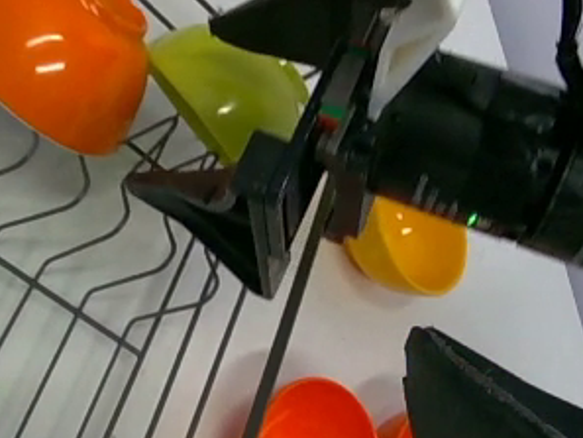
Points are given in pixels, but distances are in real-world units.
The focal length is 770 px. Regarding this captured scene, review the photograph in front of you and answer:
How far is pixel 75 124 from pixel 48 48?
37mm

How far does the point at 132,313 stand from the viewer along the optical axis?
0.453 metres

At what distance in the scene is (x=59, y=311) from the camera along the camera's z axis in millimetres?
418

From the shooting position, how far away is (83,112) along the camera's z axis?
0.353 metres

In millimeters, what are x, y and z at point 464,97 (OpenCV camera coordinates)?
(56, -40, 260)

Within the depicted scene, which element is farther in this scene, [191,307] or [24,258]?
[191,307]

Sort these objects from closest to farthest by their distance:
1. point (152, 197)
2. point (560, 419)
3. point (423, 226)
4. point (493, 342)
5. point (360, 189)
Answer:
point (560, 419) → point (360, 189) → point (152, 197) → point (423, 226) → point (493, 342)

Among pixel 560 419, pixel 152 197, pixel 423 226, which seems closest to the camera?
pixel 560 419

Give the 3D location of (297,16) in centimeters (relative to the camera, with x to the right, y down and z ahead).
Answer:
(0.2, -8.5, 32.9)

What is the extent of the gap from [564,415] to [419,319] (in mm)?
561

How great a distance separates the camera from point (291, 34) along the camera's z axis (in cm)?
34.1

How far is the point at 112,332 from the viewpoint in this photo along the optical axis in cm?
43.5

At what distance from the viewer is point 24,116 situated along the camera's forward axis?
1.096 feet

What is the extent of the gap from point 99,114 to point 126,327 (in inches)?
5.58

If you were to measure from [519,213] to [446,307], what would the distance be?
438 millimetres

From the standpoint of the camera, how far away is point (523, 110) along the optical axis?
0.258 m

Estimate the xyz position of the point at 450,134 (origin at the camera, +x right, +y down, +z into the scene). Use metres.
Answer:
(0.051, -0.027, 0.259)

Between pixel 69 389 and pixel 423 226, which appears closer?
pixel 69 389

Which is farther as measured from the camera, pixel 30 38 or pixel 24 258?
pixel 24 258

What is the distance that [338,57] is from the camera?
24.9 centimetres

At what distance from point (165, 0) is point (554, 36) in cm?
52.1

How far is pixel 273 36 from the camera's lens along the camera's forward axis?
346mm
